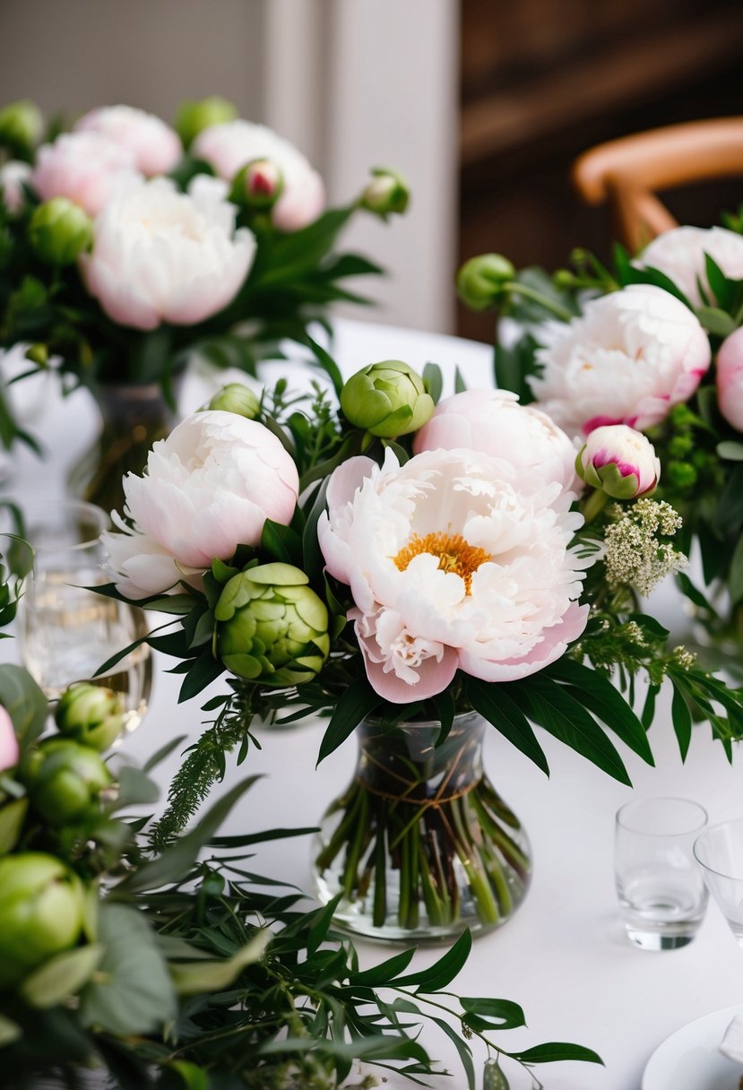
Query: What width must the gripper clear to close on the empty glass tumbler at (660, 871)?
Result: Around 4.7 cm.
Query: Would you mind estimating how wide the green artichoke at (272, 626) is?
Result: Around 5.9 cm.
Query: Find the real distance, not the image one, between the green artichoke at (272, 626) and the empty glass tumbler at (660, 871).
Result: Around 31.1 cm.
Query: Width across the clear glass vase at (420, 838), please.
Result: Around 11.5 cm.
